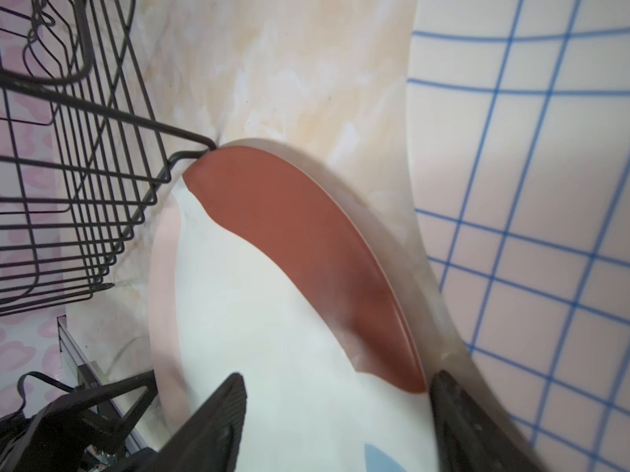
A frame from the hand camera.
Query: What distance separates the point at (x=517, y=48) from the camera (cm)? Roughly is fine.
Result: 7 cm
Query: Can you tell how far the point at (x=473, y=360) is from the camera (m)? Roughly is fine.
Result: 0.08 m
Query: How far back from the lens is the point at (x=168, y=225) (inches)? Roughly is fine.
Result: 8 in
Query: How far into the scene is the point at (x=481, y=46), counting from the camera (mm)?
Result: 70 mm
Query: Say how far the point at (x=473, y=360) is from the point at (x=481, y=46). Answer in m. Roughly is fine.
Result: 0.09 m
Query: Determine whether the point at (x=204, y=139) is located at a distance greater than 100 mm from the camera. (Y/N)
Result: Y
